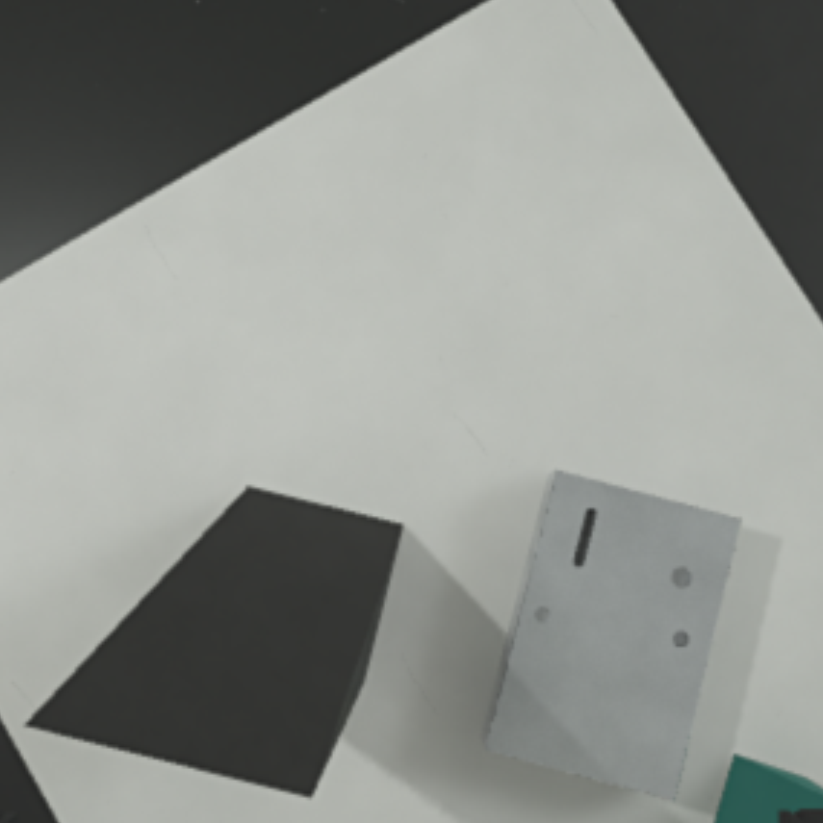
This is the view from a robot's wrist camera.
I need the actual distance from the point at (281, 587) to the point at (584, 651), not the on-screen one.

roughly 12.0 centimetres

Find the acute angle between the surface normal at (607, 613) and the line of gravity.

roughly 0°

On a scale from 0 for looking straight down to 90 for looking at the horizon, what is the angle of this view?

roughly 8°

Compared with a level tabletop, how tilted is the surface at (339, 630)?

roughly 69°

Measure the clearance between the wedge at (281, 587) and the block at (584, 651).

roughly 5.0 centimetres

